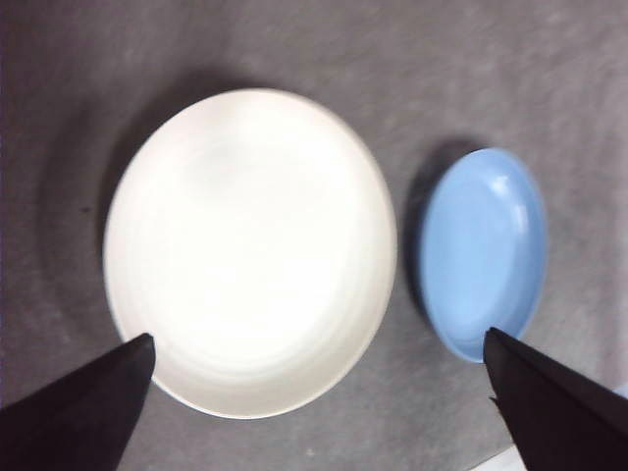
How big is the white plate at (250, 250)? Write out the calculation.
Actual span ≈ 20.1 cm
Opposite edges: (250, 89), (250, 418)
Span in pixels = 418 - 89 = 329 px
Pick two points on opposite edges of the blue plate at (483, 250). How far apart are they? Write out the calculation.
Actual span ≈ 19.4 cm
Opposite edges: (475, 150), (475, 362)
Span in pixels = 362 - 150 = 212 px
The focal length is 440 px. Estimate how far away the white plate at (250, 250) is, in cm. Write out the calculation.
Distance from the camera = focal length * actual span / span in pixels = 440 * 20.1 / 329 = 26.9 cm
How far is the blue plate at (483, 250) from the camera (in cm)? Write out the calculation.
Distance from the camera = focal length * actual span / span in pixels = 440 * 19.4 / 212 = 40.3 cm
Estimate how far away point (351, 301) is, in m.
0.34
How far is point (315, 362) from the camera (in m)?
0.32
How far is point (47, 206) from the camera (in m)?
0.23
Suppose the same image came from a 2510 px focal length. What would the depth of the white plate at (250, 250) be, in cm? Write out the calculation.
Distance from the camera = focal length * actual span / span in pixels = 2510 * 20.1 / 329 = 153.3 cm
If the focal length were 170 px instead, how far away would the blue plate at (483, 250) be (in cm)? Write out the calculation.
Distance from the camera = focal length * actual span / span in pixels = 170 * 19.4 / 212 = 15.6 cm
